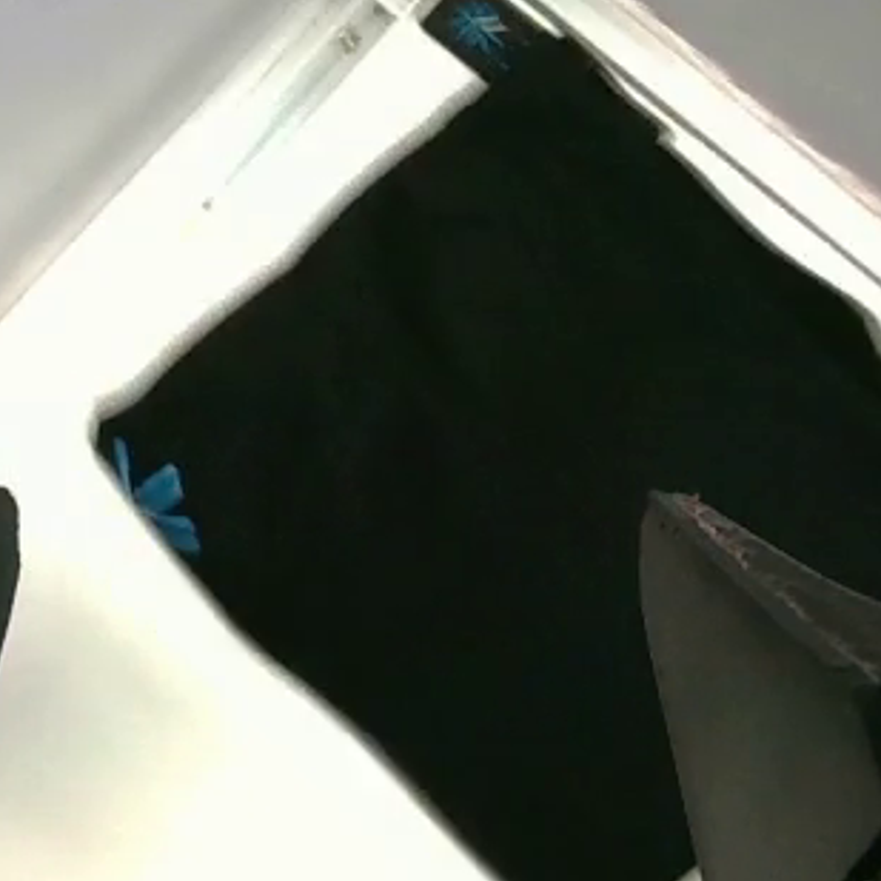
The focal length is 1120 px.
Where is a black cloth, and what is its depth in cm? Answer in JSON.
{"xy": [534, 335], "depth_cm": 44.0}
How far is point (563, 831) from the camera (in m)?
0.41
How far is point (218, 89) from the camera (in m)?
0.43
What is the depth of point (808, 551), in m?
0.45
